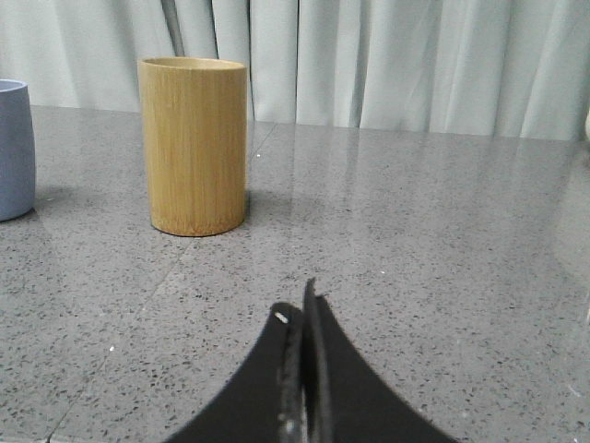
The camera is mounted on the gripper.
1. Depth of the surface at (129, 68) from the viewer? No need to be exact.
Approximately 78 cm.
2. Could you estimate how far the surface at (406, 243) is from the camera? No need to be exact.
Somewhere near 37 cm.
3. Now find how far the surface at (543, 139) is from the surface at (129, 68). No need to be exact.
roughly 69 cm
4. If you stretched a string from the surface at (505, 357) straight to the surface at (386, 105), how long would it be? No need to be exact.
About 56 cm, straight-line.
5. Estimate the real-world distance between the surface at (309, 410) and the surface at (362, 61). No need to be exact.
The distance is about 71 cm.
